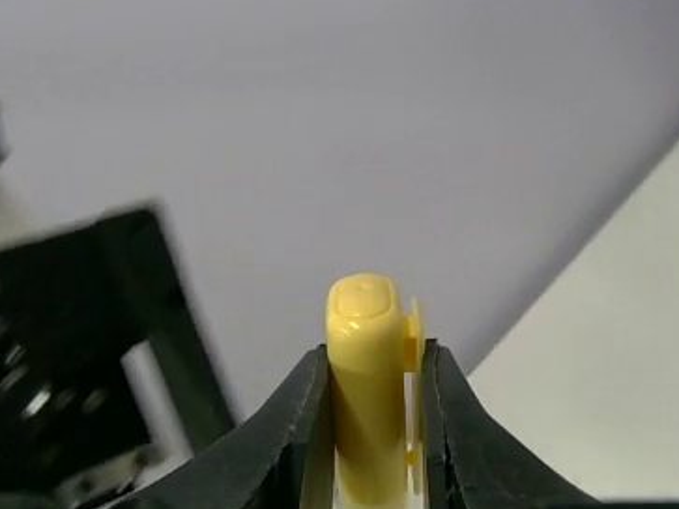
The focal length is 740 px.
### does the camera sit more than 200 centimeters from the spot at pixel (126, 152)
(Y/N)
N

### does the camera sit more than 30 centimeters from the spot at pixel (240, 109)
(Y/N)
Y

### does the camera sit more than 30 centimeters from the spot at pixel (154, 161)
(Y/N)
Y

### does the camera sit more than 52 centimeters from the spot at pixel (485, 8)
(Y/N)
Y

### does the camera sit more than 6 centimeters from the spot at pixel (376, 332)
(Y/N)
Y

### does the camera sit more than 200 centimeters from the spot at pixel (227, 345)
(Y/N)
N

